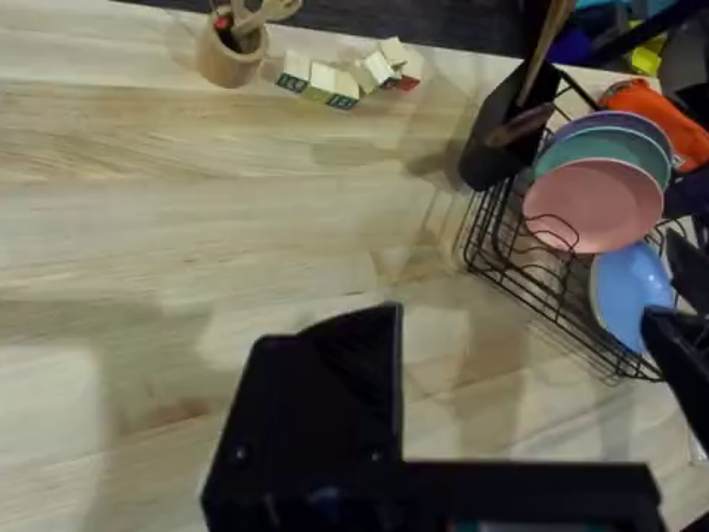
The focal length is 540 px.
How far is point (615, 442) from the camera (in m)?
0.790
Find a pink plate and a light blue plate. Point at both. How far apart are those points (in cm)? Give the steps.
Pink plate: pixel (593, 204), depth ≈ 72.6 cm
Light blue plate: pixel (629, 274), depth ≈ 82.3 cm
Gap across the image ≈ 13.1 cm
Depth gap = 82.3 − 72.6 = 9.7 cm
Total distance = √(gap across the image² + depth gap²) = √(13.1² + 9.7²) = 16.3 cm
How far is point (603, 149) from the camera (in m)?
0.717
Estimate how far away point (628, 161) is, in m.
0.722
